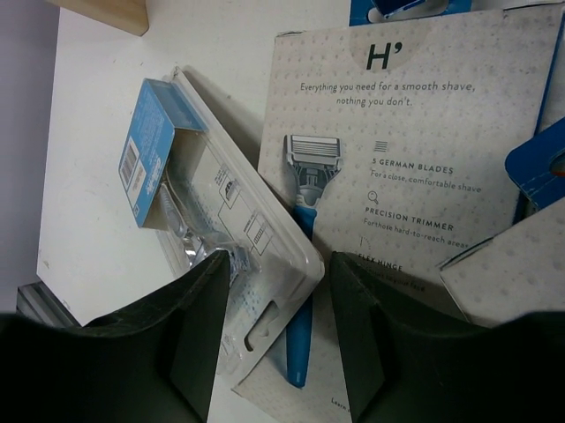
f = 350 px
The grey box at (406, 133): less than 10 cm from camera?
no
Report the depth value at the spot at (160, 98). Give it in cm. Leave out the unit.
22.3
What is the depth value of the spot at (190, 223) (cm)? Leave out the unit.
20.3
